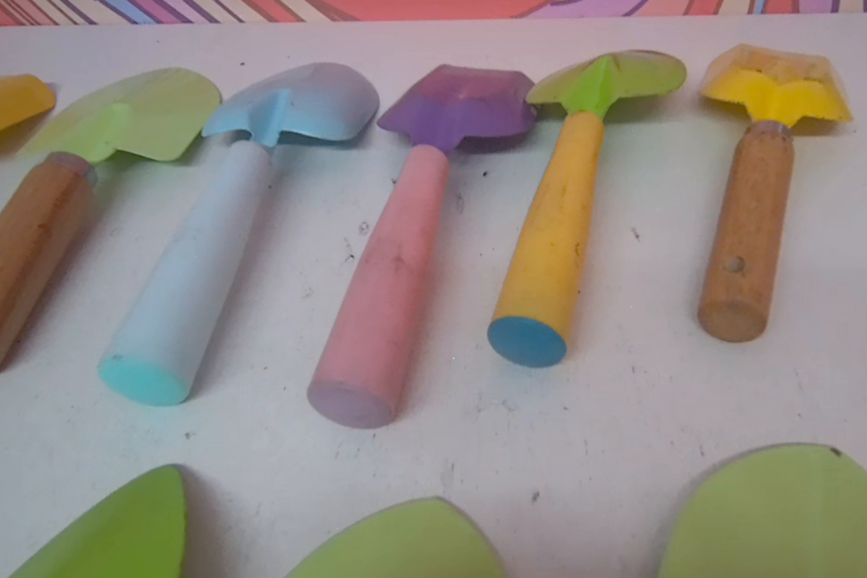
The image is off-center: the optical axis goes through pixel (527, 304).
### Can you work out the 3D position of the yellow handle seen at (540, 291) relative to the camera? Please use x right, y down, z forward and give the numbers in centimeters.
(1.0, -0.4, 18.3)

### Please provide the camera-relative position of the shovel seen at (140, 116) as an (x, y, z) triple in centimeters, using the convention x right, y down, z forward.
(-16.4, -7.8, 26.9)

